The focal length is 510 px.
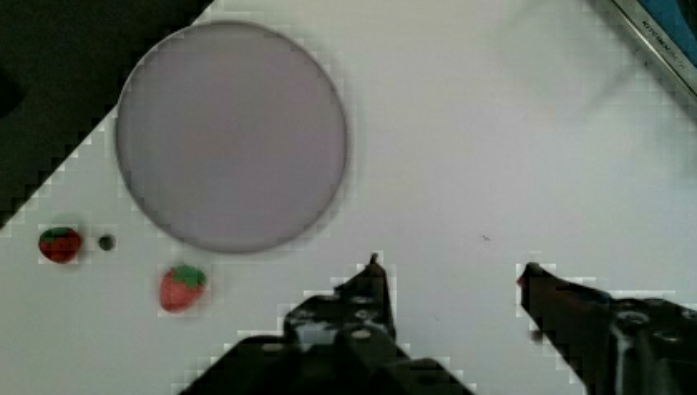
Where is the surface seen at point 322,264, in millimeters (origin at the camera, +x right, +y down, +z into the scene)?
(-28, 73, 553)

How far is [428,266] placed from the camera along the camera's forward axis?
555 mm

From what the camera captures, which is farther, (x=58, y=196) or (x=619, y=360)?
(x=58, y=196)

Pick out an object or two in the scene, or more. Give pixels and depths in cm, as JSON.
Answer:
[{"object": "plate", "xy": [229, 135], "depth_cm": 53.1}]

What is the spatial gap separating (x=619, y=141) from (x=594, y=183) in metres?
0.054

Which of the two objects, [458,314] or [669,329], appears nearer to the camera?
[669,329]

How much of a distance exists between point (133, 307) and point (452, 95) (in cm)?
41.2

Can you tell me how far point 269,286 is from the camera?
55.3 cm

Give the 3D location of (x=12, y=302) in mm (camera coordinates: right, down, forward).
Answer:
(-354, 111, 548)

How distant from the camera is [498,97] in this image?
561mm

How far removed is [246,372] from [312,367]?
0.017 metres

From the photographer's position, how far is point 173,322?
552 mm

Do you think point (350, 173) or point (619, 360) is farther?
point (350, 173)

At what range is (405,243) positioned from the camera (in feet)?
1.820

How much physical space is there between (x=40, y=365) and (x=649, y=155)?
69.4 cm

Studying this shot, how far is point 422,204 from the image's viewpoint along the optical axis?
55.6 centimetres

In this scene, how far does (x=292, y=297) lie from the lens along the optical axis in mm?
553

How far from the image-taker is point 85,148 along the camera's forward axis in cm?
55.3
